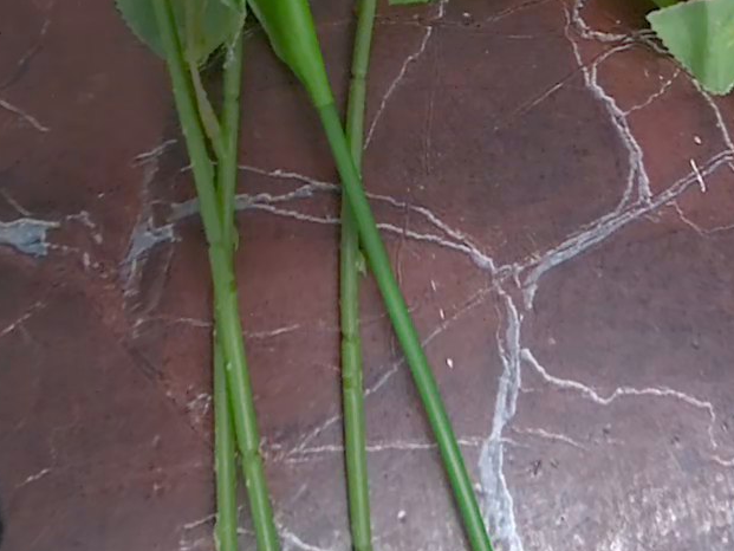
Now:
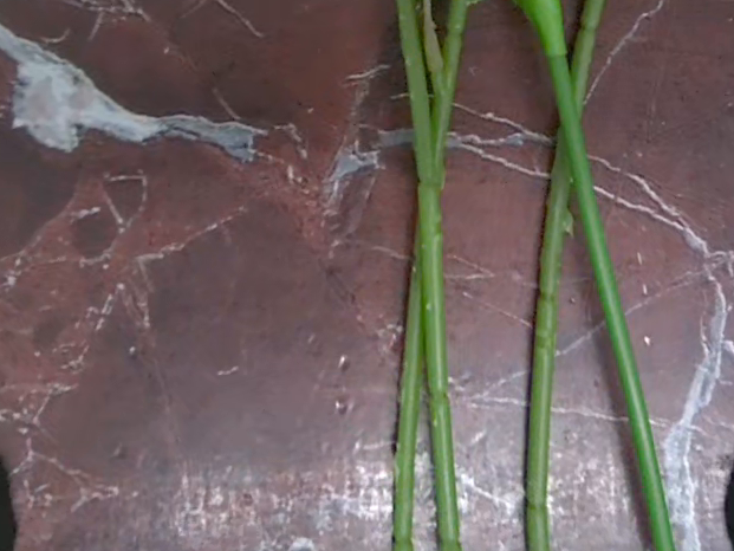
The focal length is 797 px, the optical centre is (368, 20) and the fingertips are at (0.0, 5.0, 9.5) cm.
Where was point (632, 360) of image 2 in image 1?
[434, 386]
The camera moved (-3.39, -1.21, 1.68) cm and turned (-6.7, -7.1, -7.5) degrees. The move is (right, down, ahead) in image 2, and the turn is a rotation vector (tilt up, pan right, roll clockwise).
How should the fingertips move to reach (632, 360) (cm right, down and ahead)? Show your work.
In image 1: (434, 386)
Lens distortion: small
Without the rotation = (434, 386) rotated by (6.7, 7.1, 7.5) degrees = (488, 294)
Shift in x = 488 − 632 = -144 px
Pixels from centre = 488 − 368 = 120 px
Depth = (focal length × move right − pixels from centre × move ahead) ÷ shift = (797 × (-3.39) − 120 × 1.68) ÷ (-144) = (-2701.83 − 201.6) ÷ (-144) = -2903.43 ÷ (-144) = 20.2 cm
Right of the camera ≈ 6.7 cm
Down from the camera ≈ 8.0 cm
From the fingertips = (right, down, depth) − fingertips = (6.7, 8.0, 20.2) − (0.0, 5.0, 9.5) = (6.7, 3.0, 10.7) cm
Between the fingers? no
